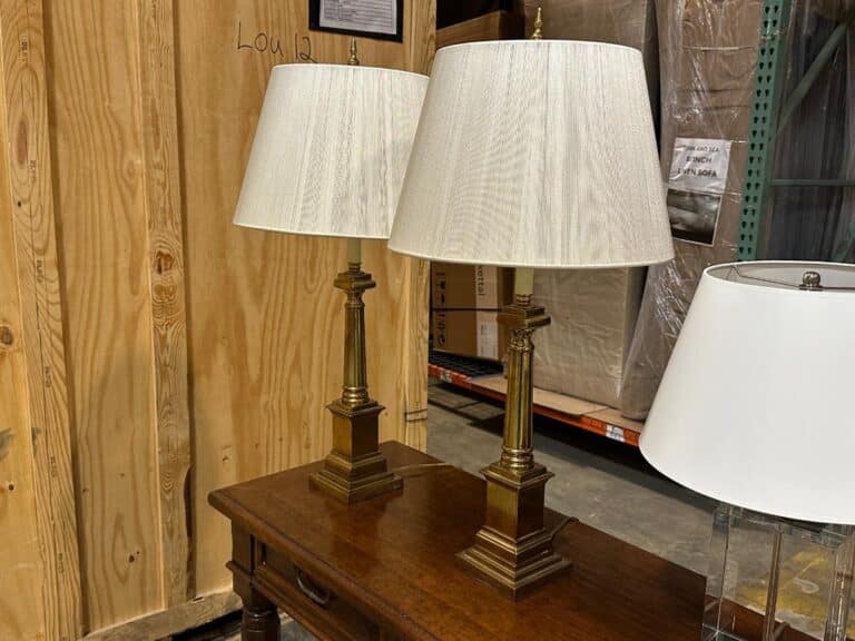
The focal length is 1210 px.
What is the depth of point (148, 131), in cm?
233.6
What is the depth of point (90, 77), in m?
2.284
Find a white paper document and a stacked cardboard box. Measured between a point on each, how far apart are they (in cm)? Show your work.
White paper document: pixel (697, 187), depth ≈ 300.0 cm
Stacked cardboard box: pixel (469, 308), depth ≈ 375.4 cm
Offset across the image ≈ 61.5 cm
Depth offset = 375.4 − 300.0 = 75.4 cm
Distance = √(offset across the image² + depth offset²) = √(61.5² + 75.4²) = 97.3 cm
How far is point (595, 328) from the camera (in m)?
3.297
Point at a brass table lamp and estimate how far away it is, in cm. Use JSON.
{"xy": [532, 211], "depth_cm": 173.4}
